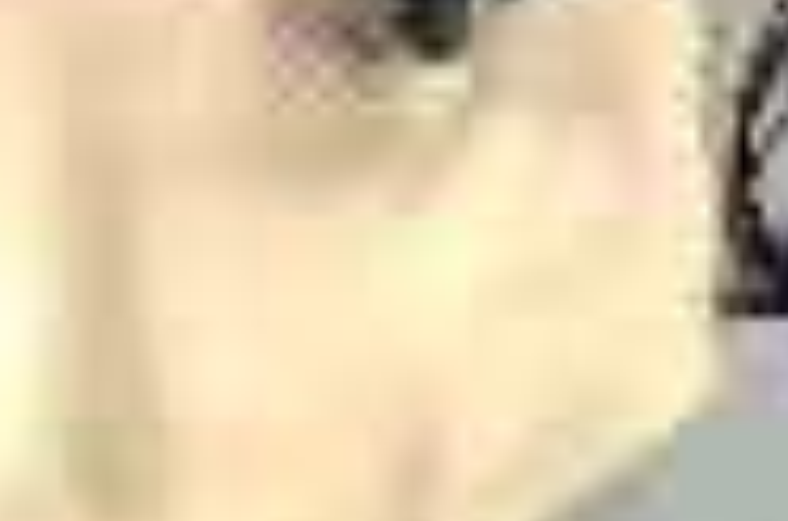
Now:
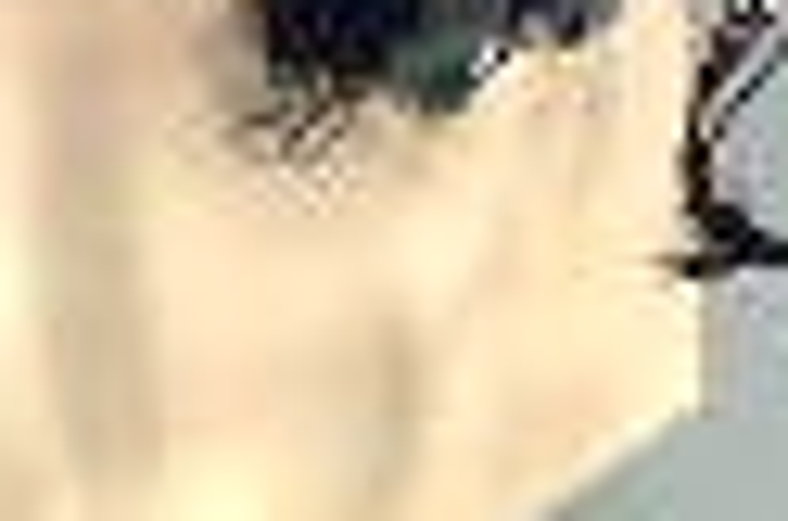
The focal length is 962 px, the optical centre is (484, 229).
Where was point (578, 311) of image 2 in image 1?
[599, 306]
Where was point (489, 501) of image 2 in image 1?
[503, 505]
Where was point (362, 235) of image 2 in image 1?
[389, 225]
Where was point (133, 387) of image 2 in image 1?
[149, 397]
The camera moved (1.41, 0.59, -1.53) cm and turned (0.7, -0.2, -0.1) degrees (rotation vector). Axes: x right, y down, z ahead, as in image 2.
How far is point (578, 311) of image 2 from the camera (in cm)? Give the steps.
Same point in image 1: (599, 306)
Lens distortion: small
Corrected for the turn = (599, 306) rotated by (-0.7, 0.2, 0.1) degrees = (602, 318)
Shift in x = 602 - 578 = 24 px
Pixels from centre = 602 - 484 = 118 px
Depth = (focal length * move right - pixels from centre * move ahead) / shift = (962 * 1.41 - 118 * (-1.53)) / 24 = (1356.42 - (-180.54)) / 24 = 1536.96 / 24 = 64.0 cm
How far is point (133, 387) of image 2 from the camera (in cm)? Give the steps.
Same point in image 1: (149, 397)
Lens distortion: too large to triangulate
Depth by eye ≈ 39.4 cm
